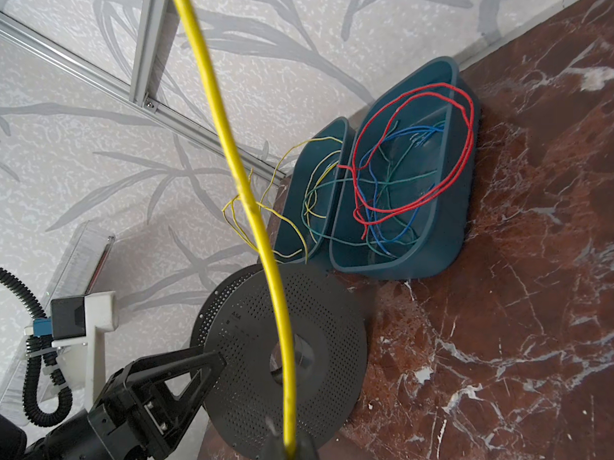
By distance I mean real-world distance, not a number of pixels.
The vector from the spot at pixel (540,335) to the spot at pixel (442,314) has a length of 3.6in.
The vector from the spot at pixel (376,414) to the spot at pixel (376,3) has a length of 19.0in.
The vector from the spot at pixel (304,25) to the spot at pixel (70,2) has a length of 17.1in.
